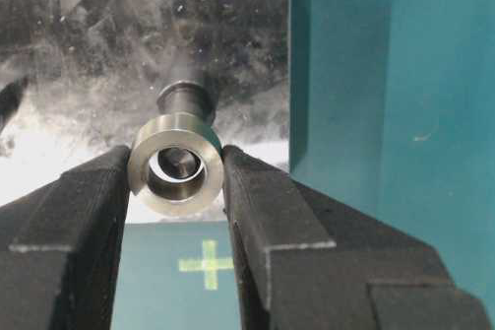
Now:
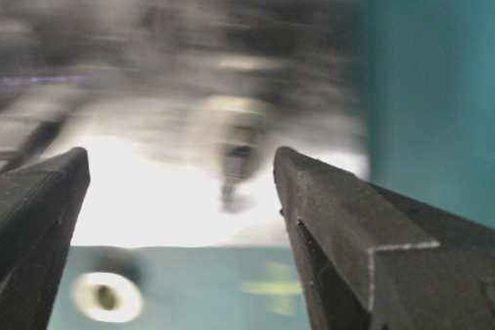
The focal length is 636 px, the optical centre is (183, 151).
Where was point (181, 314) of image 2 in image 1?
[118, 296]
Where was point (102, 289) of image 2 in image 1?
hidden
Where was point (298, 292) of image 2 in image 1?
[231, 269]
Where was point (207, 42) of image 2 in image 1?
[148, 24]
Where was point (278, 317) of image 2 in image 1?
[212, 295]
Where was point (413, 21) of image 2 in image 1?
[338, 10]
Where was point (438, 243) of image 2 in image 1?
on the gripper
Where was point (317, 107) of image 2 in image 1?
[251, 88]
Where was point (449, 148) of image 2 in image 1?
[369, 129]
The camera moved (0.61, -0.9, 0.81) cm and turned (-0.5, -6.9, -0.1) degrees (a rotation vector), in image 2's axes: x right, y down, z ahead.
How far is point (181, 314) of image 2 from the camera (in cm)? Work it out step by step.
Same point in image 1: (118, 296)
Lens distortion: small
Without the rotation = (118, 296) rotated by (0.5, 6.9, 0.1) degrees = (195, 289)
Parallax in y = 289 − 314 = -25 px
Pixels from centre = 289 − 151 = 138 px
Depth = (focal length × move down − pixels from centre × move ahead) ÷ parallax = (636 × (-0.9) − 138 × 0.81) ÷ (-25) = (-572.4 − 111.78) ÷ (-25) = -684.18 ÷ (-25) = 27.4 cm
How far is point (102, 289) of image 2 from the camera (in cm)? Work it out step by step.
Same point in image 1: hidden, so can't triangulate
Depth ≈ 27.4 cm
